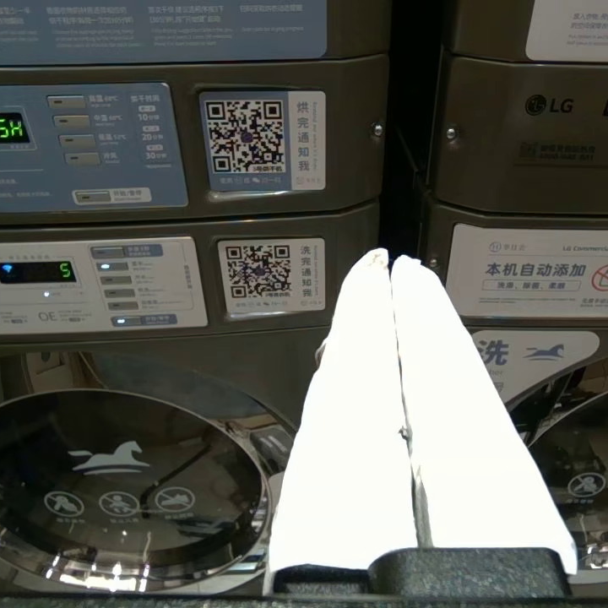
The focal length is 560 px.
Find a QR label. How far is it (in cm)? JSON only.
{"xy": [273, 268], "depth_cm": 54.6}
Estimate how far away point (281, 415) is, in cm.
68.1
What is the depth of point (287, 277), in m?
0.555
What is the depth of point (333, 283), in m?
0.570
